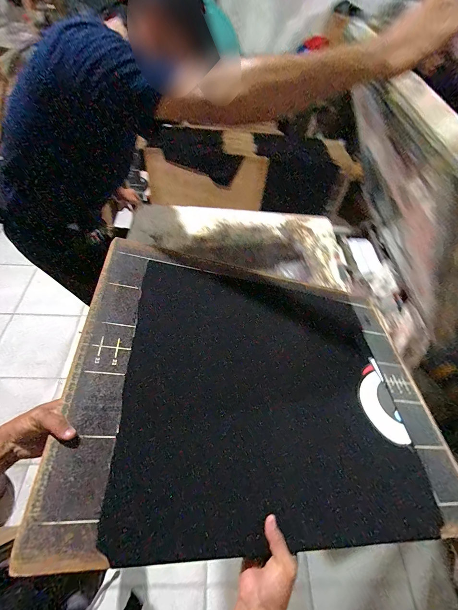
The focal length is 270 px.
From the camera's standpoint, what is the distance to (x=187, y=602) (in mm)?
978

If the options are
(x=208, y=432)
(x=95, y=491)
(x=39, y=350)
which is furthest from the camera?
(x=39, y=350)

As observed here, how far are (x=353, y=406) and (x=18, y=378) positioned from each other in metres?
1.68

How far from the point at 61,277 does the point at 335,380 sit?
1.08 m

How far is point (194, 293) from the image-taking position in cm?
61.0

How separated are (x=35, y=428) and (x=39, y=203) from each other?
2.439 ft

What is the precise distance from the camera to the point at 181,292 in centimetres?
61.0

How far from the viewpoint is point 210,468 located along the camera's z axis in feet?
1.38

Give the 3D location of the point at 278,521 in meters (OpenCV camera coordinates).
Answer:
(0.072, 0.314, 0.390)

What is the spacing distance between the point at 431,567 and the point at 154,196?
8.290ft

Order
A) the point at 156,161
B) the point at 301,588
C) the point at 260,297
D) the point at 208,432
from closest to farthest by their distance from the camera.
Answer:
the point at 208,432, the point at 260,297, the point at 301,588, the point at 156,161

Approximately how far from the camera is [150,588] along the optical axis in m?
1.01

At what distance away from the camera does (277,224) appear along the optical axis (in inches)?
44.12

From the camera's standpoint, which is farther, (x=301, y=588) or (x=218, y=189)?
(x=218, y=189)

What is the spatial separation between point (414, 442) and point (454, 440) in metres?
0.58

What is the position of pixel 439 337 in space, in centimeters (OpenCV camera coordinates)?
(112.0, 16.8, 148.0)

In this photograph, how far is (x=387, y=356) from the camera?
74.1cm

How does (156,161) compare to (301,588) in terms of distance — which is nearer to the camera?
(301,588)

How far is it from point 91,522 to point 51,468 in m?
0.09

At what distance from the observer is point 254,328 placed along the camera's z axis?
58.1 centimetres

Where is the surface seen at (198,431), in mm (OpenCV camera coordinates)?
(-51, 211, 448)

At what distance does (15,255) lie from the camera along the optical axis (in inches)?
76.74

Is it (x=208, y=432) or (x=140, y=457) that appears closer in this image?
(x=140, y=457)
